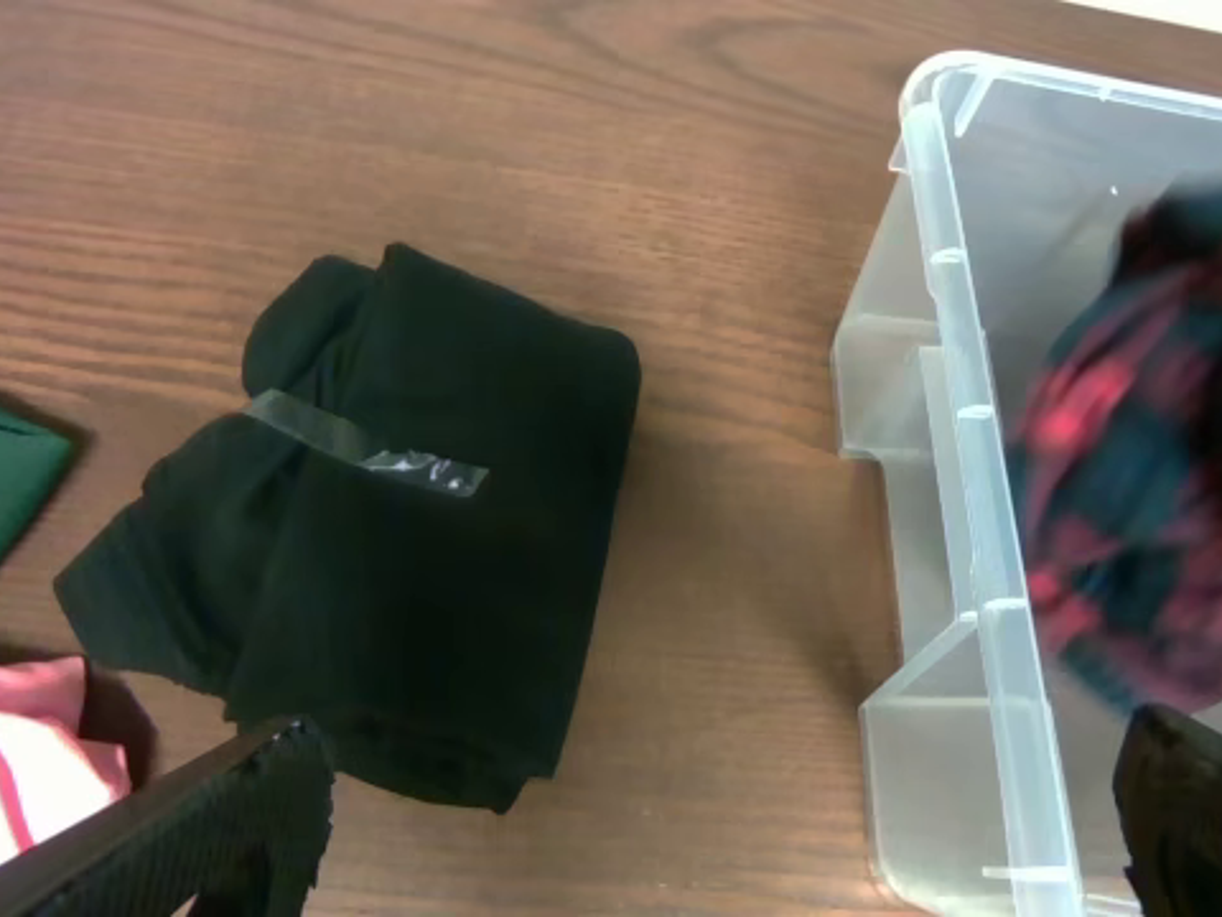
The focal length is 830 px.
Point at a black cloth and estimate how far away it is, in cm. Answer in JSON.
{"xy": [347, 597], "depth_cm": 24.3}
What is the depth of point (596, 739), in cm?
28.8
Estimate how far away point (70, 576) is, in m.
0.23
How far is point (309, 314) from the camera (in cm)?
29.1
